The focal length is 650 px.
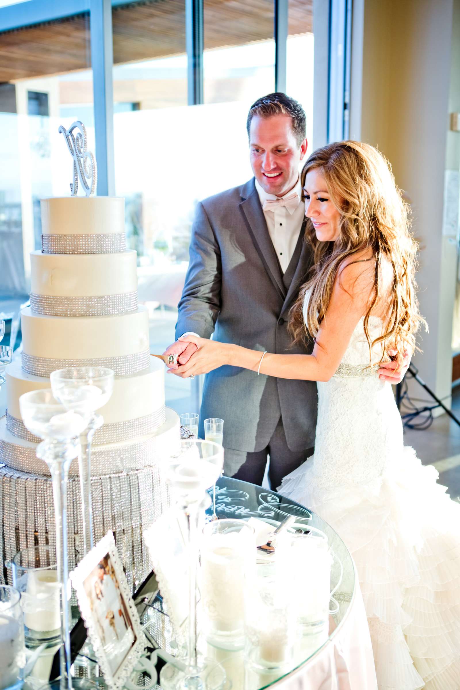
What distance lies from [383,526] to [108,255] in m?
1.07

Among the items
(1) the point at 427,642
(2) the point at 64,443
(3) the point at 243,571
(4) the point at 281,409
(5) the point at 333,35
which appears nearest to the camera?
(2) the point at 64,443

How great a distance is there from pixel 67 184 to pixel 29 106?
36 cm

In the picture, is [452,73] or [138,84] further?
[452,73]

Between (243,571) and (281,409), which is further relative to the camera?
(281,409)

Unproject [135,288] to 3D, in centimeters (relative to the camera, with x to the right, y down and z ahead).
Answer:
(-21, -13, 146)

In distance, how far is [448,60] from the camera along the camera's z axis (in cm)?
475

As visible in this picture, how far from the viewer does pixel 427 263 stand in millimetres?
5102

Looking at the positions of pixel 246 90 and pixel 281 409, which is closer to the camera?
pixel 281 409

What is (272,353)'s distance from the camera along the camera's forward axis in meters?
2.20

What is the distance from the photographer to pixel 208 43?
12.1 feet

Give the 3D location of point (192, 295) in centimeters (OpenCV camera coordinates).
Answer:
(-13, -17, 230)

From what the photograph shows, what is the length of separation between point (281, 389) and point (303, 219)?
601 mm

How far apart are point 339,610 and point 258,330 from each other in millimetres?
1124

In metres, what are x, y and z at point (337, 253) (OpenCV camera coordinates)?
(0.32, -0.27, 1.94)

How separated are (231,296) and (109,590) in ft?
4.48

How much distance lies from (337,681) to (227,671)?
0.23 m

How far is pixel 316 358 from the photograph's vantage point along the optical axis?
194cm

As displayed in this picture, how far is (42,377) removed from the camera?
1.36 m

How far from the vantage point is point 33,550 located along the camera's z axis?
1.27 m

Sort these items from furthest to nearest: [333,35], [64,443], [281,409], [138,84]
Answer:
[333,35], [138,84], [281,409], [64,443]

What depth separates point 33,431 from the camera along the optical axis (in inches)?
39.2

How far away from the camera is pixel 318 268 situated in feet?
6.84
